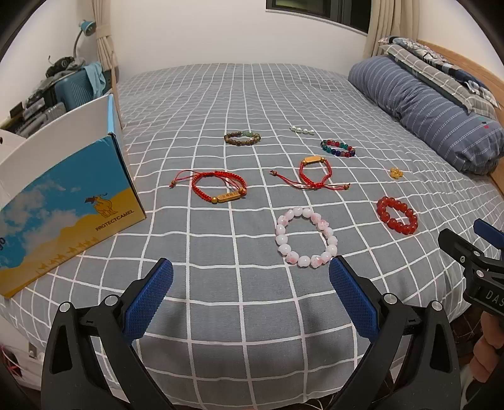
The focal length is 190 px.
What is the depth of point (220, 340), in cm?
13.0
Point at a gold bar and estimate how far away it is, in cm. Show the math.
Location: (231, 195)
Edges: (217, 199), (239, 193)
Span in pixels = √((239 − 217)² + (199 − 193)²) = 23 px
Real span ≈ 2.8 cm
Distance = focal length × real span ÷ span in pixels = 190 × 2.8 ÷ 23 = 23.1 cm
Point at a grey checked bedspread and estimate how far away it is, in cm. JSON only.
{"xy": [245, 329], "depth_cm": 13.7}
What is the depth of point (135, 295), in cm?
6.8
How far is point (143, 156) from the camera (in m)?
0.301
